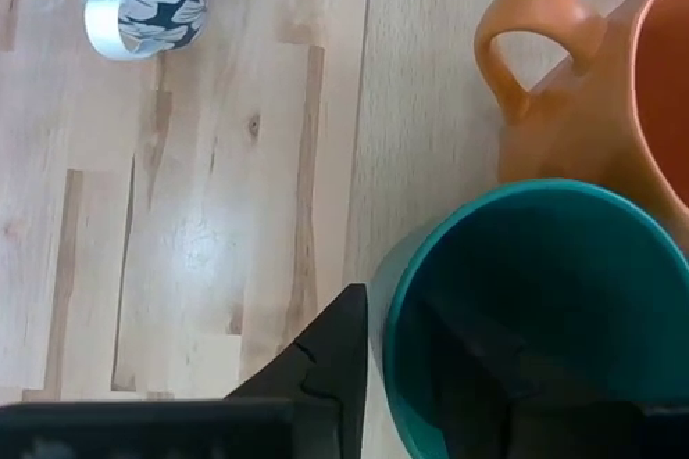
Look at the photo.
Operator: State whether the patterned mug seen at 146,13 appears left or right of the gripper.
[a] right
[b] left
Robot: b
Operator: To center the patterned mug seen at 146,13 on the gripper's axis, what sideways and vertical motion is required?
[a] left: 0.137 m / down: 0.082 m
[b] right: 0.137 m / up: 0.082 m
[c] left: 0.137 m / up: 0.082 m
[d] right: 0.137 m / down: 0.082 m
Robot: c
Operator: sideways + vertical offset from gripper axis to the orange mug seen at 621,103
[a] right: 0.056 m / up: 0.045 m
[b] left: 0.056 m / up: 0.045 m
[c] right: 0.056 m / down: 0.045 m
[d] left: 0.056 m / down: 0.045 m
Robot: a
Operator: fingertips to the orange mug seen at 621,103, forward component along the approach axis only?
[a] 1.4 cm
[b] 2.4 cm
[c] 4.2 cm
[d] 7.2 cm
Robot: b
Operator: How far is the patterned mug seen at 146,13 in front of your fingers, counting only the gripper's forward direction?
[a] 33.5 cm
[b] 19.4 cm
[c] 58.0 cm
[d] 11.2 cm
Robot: b
